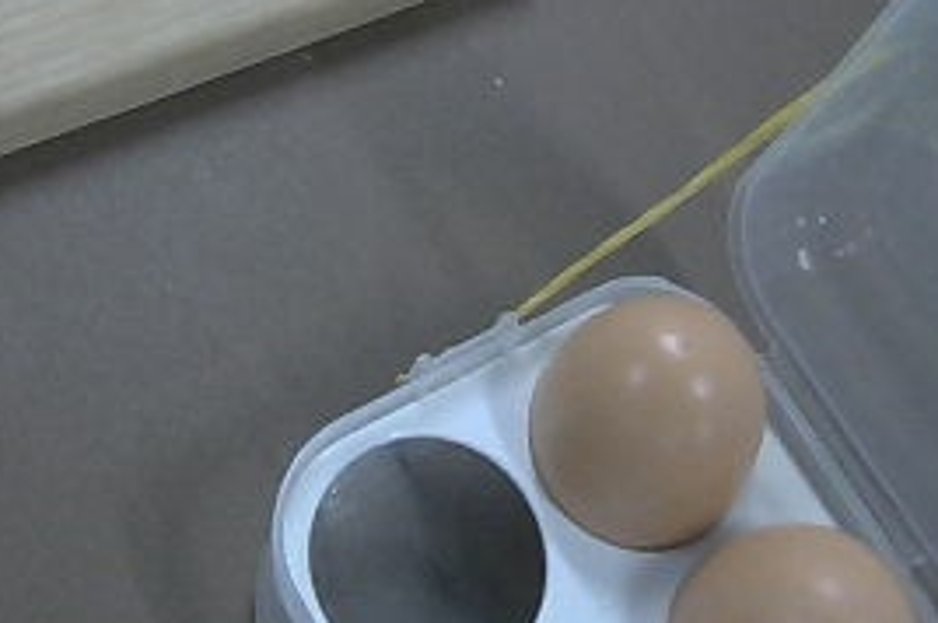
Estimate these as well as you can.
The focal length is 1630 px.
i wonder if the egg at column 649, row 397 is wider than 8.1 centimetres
no
